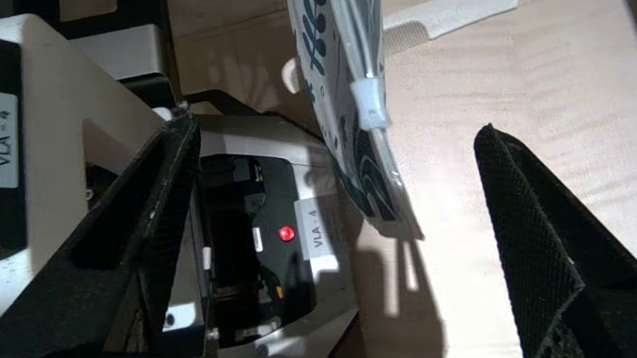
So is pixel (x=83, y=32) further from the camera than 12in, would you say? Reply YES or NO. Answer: YES
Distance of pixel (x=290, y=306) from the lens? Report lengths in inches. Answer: 31.7in
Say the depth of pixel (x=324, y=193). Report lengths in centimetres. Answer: 83.4cm
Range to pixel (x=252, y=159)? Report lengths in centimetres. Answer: 87.3cm
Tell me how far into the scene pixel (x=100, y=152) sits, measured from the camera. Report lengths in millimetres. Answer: 315mm
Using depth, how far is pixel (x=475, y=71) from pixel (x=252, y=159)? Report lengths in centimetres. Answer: 60.3cm
